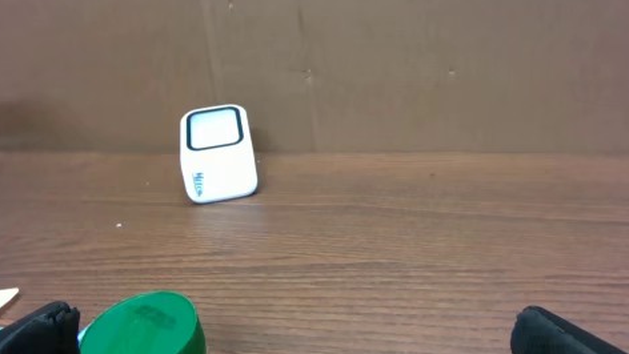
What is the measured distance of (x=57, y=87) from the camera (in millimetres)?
736

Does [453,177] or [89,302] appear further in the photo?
[453,177]

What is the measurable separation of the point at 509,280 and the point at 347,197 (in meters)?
0.209

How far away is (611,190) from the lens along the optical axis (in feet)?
1.575

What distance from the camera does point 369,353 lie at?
1.032 feet

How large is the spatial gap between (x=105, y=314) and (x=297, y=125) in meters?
0.435

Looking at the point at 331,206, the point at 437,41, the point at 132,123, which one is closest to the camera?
the point at 331,206

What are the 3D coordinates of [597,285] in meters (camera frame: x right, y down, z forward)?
(0.230, 0.088, 0.354)

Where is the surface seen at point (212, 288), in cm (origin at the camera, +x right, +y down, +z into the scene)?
(-9.3, 10.2, 39.6)

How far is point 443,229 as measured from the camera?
445 millimetres

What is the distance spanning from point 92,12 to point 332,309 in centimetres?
58.7

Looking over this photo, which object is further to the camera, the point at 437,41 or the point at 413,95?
the point at 413,95

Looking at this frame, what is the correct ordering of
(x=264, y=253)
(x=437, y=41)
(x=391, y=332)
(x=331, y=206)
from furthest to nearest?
(x=437, y=41), (x=331, y=206), (x=264, y=253), (x=391, y=332)

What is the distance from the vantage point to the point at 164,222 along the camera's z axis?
0.508 meters

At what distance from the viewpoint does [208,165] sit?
524 mm

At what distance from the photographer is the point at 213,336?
1.123ft

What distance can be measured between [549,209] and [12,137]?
92.1 centimetres

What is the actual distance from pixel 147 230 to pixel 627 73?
59.5 centimetres

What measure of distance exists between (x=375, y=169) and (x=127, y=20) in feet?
1.420

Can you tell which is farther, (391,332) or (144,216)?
(144,216)

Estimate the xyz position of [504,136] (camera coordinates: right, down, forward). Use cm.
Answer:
(25.5, -5.5, 58.2)

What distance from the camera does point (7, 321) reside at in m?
0.377

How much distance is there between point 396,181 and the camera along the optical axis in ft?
1.795
